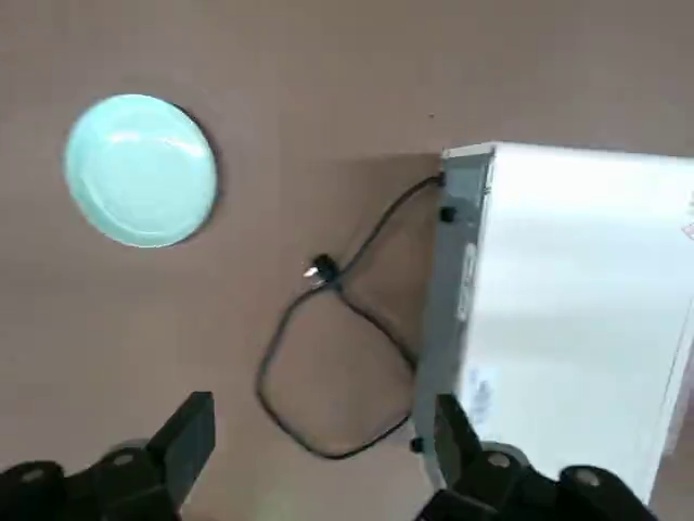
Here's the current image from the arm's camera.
**Before I do anything, I need to know how wide the small pale round plate is.
a: 33.4 cm b: 59.1 cm c: 104.5 cm d: 18.9 cm**
d: 18.9 cm

